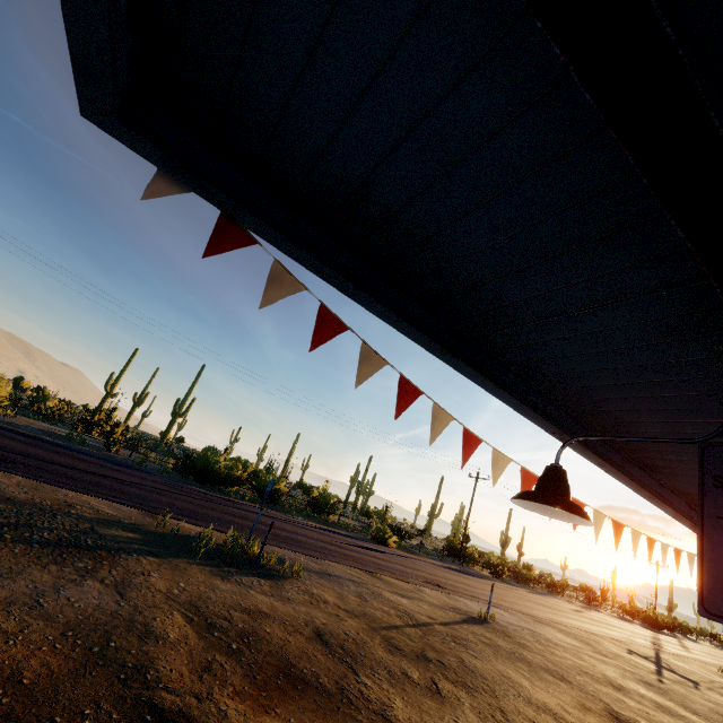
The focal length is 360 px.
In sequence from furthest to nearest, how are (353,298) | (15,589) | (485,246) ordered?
(15,589) > (353,298) > (485,246)

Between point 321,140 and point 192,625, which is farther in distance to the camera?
point 192,625

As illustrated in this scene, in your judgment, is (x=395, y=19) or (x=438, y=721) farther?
(x=438, y=721)

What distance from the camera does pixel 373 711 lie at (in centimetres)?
442

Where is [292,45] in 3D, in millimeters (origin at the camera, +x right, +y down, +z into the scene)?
(-373, -1695, 1940)

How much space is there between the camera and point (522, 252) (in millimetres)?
2662

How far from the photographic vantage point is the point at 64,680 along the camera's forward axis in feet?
10.2

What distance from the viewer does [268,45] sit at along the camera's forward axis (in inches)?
78.0

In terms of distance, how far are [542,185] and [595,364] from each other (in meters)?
2.21

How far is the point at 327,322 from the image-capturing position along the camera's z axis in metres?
3.04

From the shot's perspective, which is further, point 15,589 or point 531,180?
point 15,589

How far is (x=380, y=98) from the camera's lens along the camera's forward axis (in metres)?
2.03

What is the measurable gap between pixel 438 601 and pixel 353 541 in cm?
765

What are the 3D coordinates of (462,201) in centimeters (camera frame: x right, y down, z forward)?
(68, -108, 245)

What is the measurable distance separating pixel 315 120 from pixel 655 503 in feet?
25.0

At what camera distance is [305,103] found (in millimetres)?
2205

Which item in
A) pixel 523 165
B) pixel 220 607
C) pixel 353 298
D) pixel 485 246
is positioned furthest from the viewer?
pixel 220 607

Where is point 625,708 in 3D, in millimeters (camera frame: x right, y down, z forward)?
(6054, 7973, 8297)

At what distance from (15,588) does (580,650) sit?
650 inches

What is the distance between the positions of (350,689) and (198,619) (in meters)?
2.23

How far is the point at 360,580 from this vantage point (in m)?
10.7

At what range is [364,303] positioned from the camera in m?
3.51

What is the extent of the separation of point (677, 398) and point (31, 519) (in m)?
9.35
